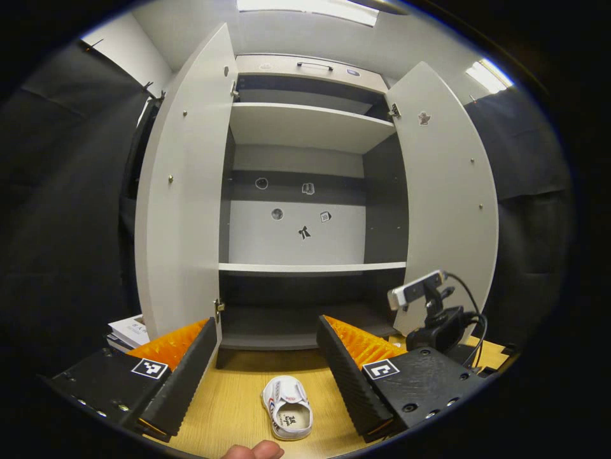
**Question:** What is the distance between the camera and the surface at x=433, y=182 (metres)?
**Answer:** 0.368

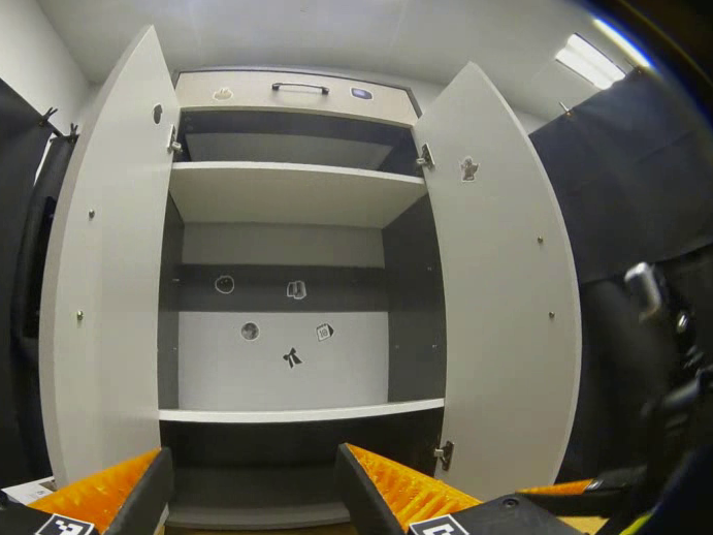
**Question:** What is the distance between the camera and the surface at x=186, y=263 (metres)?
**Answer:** 0.646

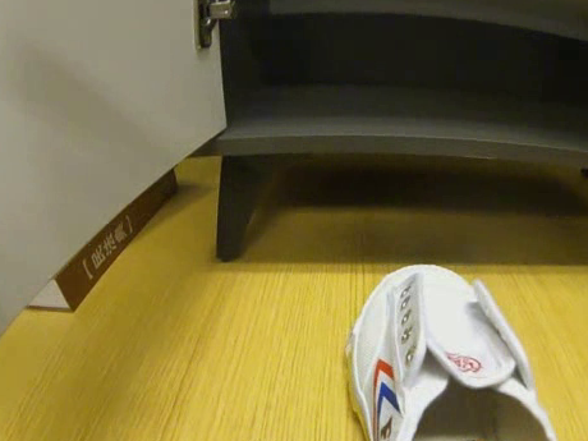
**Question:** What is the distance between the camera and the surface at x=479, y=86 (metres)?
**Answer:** 0.451

